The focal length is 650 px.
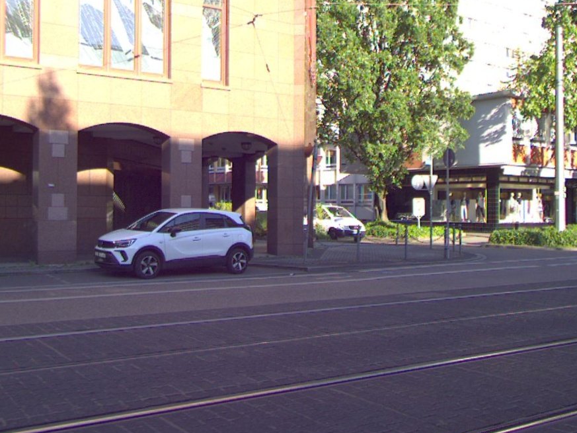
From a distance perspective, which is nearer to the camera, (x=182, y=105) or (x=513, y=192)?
(x=182, y=105)

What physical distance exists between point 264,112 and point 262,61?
1.48 meters

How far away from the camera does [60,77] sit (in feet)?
52.7

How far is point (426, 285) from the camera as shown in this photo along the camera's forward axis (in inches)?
461

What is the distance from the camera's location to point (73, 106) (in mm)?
16237

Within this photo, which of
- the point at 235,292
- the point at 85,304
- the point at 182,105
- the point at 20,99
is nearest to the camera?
the point at 85,304

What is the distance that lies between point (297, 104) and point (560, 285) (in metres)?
10.8

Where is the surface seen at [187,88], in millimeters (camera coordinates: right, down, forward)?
(-2904, -3501, 18286)

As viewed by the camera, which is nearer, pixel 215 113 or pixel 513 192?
pixel 215 113

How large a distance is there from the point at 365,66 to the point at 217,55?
19.2 meters

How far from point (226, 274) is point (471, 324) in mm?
7170

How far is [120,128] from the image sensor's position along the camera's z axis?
2004 centimetres

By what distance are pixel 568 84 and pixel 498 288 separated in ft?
95.3

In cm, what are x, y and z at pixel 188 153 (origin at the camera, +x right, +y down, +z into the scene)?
(-287, -171, 1834)

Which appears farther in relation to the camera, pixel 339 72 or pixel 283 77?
pixel 339 72

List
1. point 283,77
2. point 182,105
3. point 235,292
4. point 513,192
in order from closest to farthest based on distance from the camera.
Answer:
point 235,292
point 182,105
point 283,77
point 513,192

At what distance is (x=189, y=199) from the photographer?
1642 centimetres

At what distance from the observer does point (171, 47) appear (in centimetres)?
1795

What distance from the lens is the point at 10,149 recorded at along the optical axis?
59.5 ft

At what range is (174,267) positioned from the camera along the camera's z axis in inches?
608

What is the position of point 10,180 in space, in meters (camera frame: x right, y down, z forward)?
(-8.10, -1.00, 18.16)

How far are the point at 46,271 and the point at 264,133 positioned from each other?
868cm

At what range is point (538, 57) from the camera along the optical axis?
3603 cm
